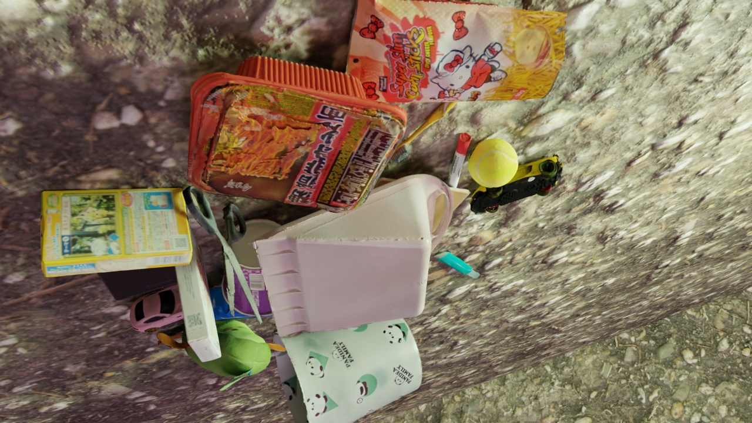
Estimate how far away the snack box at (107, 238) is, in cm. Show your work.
Edges: (41, 234), (189, 227)
Actual size: about 15.7 cm
Size in pixels = sqrt((189 - 41)^2 + (234 - 227)^2) = 148 px
Focal length: about 540 px
Depth = focal length * actual size / size in pixels = 540 * 15.7 / 148 = 57.3 cm
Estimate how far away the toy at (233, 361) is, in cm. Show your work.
Edges: (157, 335), (284, 350)
Actual size: about 21.2 cm
Size in pixels = sqrt((284 - 157)^2 + (350 - 335)^2) = 128 px
Depth = focal length * actual size / size in pixels = 540 * 21.2 / 128 = 89.4 cm
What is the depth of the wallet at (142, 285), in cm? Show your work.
Edges: (105, 286), (176, 278)
Actual size: about 9.6 cm
Size in pixels = sqrt((176 - 105)^2 + (286 - 278)^2) = 71 px
Depth = focal length * actual size / size in pixels = 540 * 9.6 / 71 = 73.0 cm
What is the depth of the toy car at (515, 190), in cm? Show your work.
Edges: (469, 201), (562, 171)
Actual size: about 14.8 cm
Size in pixels = sqrt((562 - 469)^2 + (201 - 171)^2) = 98 px
Depth = focal length * actual size / size in pixels = 540 * 14.8 / 98 = 81.6 cm
